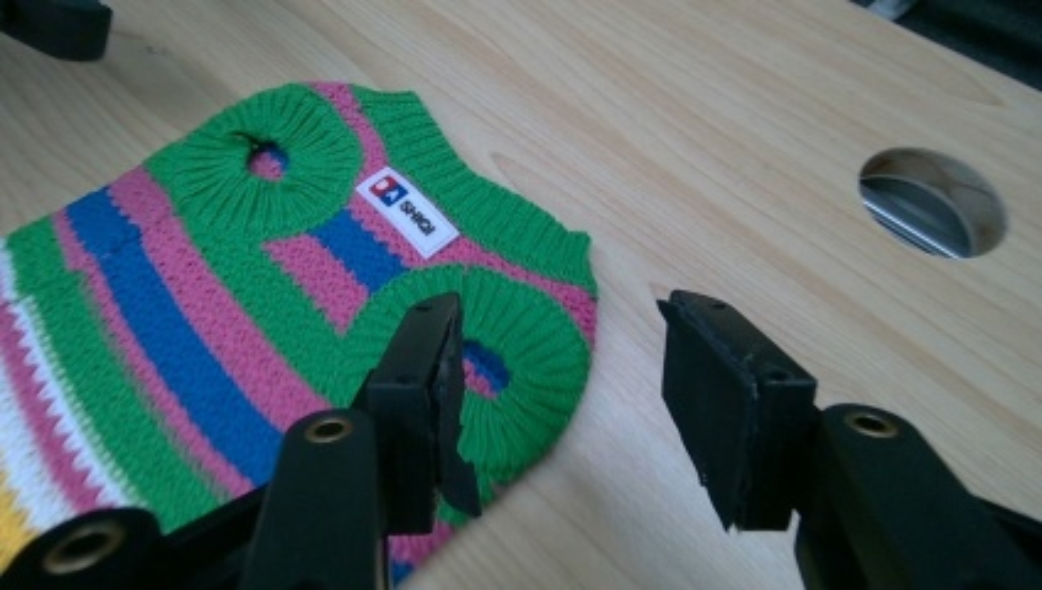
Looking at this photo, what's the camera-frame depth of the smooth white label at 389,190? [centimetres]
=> 17.9 centimetres
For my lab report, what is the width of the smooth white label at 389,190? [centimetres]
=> 1.4 centimetres
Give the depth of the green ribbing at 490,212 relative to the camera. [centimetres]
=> 17.7 centimetres
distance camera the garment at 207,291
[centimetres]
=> 16.3 centimetres
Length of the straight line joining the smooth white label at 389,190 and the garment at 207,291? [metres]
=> 0.064 metres
